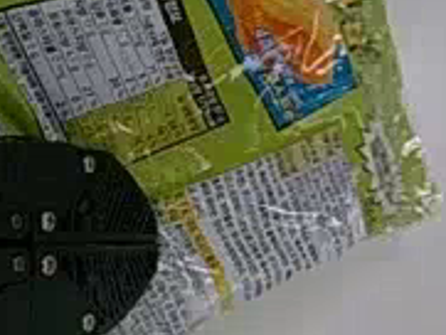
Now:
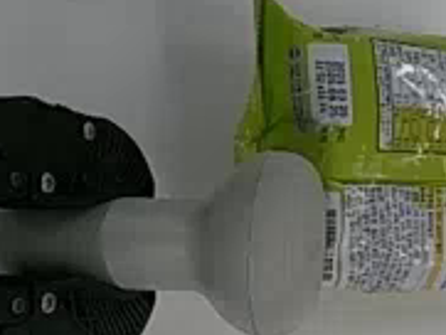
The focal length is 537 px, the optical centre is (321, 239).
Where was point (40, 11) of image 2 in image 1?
out of view
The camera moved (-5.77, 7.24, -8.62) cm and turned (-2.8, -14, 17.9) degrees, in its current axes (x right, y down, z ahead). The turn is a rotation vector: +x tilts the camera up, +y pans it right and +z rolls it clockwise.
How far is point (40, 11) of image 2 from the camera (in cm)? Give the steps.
Match in image 1: out of view, so can't triangulate
Depth by eye: about 26.4 cm
